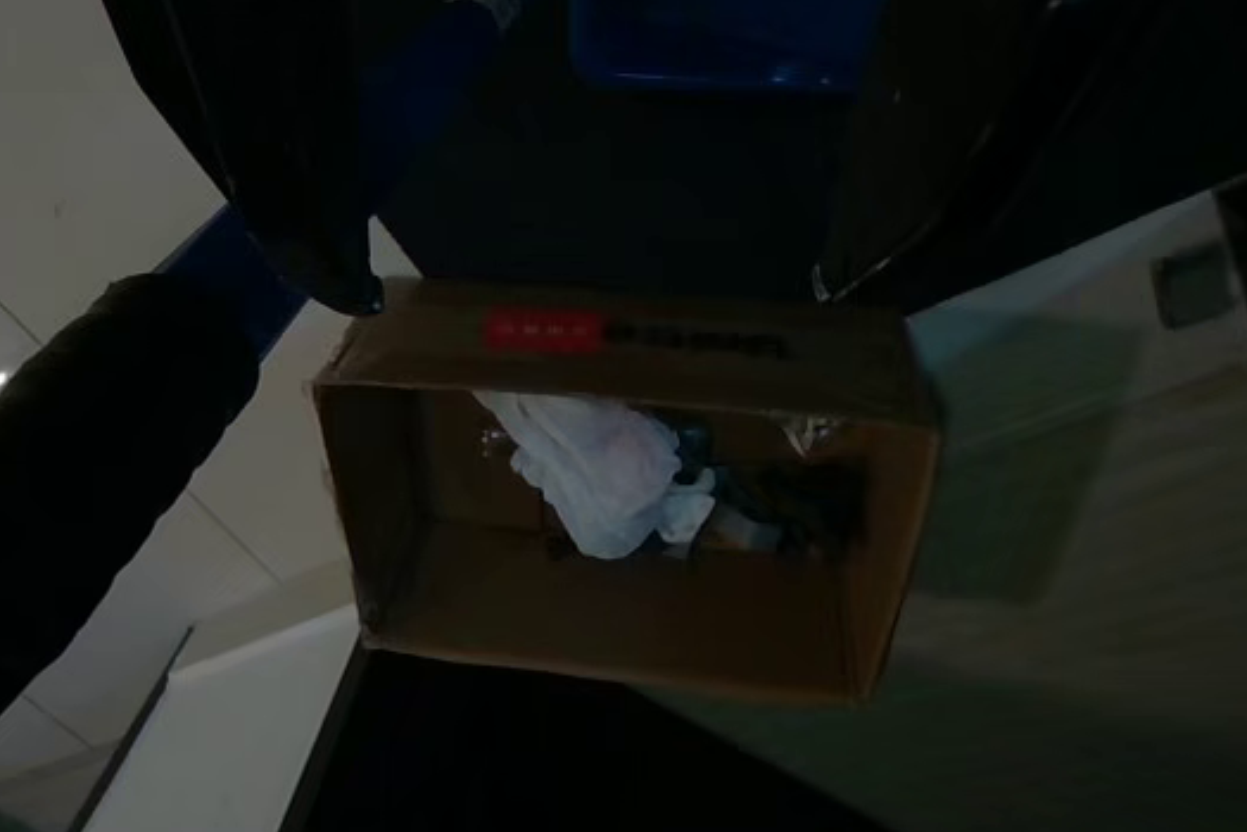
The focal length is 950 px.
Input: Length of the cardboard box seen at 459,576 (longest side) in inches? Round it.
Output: 17 inches
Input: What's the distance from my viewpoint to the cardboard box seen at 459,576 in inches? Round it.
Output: 33 inches
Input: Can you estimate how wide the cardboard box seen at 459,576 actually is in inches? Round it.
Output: 12 inches
